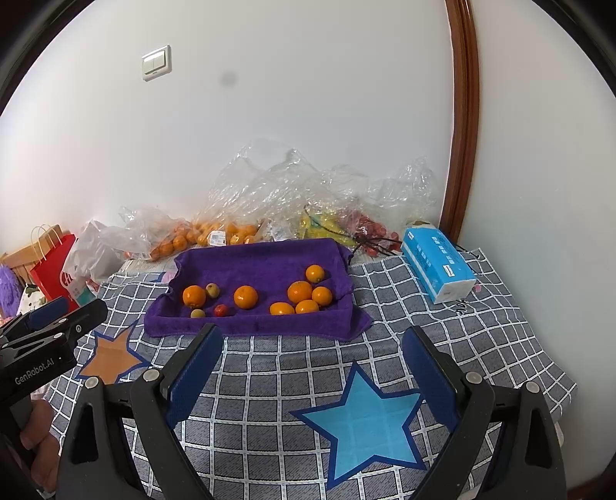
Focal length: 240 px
The blue tissue pack at (439, 269) has a depth from the camera of thirty-six centimetres.
The small red fruit at (220, 310) sits thirty-seven centimetres from the camera.
In this image, the depth of the purple towel at (262, 258) is roughly fifty centimetres.
The blue tissue pack at (439, 269) lies at a distance from the small red fruit at (220, 310) of about thirty-seven centimetres.
Of the surface at (352, 437) and the surface at (441, 300), the camera is closer to the surface at (352, 437).
The scene depth at the surface at (128, 142) is forty-five centimetres.
